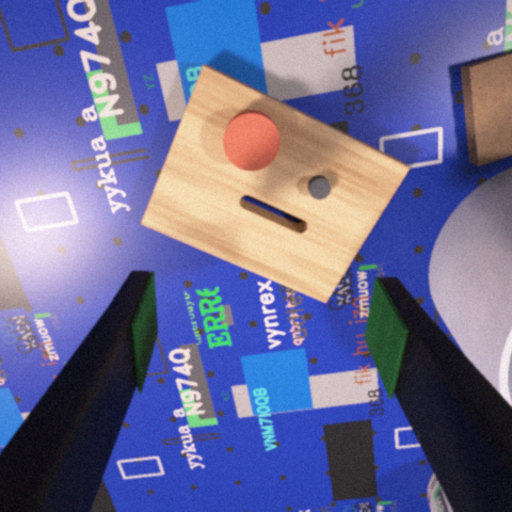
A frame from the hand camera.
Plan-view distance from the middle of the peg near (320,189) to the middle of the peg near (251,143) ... 1.4 inches
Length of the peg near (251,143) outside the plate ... 0.5 inches
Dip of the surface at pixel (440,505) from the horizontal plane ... 83°
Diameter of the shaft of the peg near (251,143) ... 0.9 inches
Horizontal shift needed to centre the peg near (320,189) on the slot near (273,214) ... 0.9 inches
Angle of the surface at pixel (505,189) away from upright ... 3°
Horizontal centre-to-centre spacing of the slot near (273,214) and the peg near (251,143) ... 1.4 inches
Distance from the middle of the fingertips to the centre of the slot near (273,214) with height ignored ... 0.4 inches
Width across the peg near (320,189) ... 0.4 inches
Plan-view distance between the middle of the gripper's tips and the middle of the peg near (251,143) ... 1.7 inches
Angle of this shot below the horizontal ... 66°
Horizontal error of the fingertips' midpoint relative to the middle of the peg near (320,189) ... 1.3 inches
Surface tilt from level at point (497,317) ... 90°
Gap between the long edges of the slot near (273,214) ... 0.3 inches
